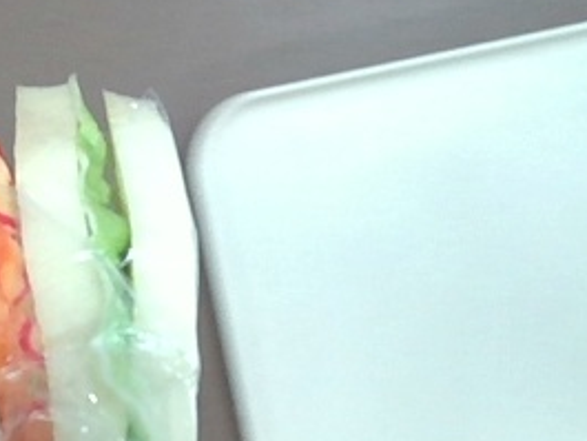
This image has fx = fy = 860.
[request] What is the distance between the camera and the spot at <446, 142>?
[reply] 16.3 inches
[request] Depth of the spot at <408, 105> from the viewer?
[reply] 16.2 inches
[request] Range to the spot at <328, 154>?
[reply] 15.9 inches
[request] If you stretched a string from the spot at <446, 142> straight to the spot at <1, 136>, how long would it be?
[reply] 8.1 inches
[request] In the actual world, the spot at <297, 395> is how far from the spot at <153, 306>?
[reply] 11.3 inches
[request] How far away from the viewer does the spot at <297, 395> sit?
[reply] 16.0 inches
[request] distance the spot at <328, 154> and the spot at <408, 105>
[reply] 1.7 inches
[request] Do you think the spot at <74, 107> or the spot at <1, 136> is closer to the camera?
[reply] the spot at <74, 107>
